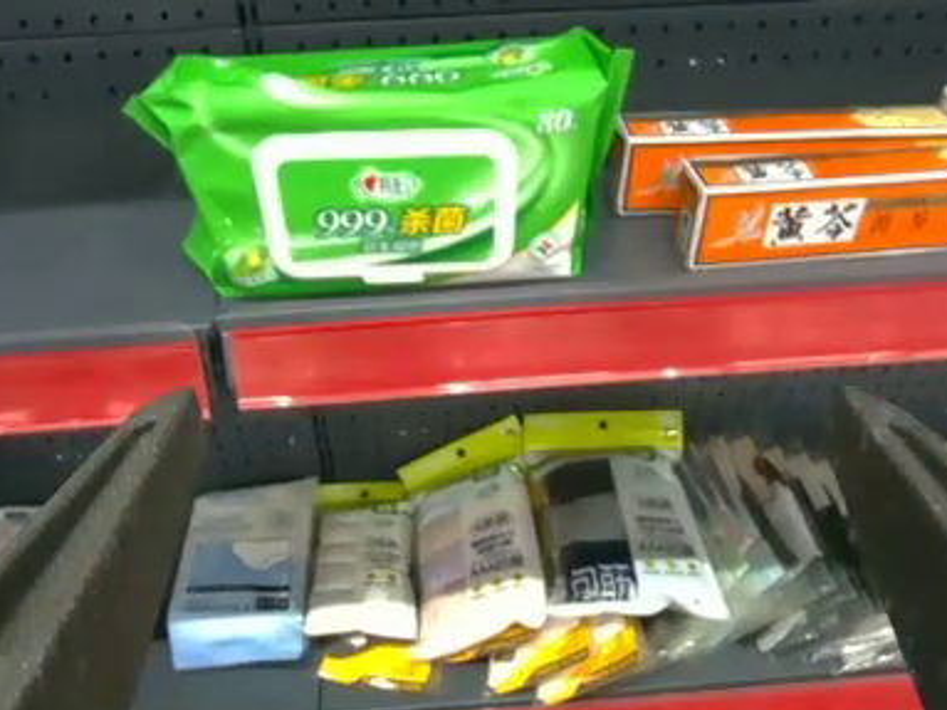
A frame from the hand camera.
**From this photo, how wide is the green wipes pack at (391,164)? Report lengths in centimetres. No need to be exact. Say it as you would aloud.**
Eleven centimetres.

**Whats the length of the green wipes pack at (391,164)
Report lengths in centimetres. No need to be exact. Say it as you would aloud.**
Eighteen centimetres.

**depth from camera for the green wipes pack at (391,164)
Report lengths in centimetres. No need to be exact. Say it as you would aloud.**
Thirty-five centimetres.

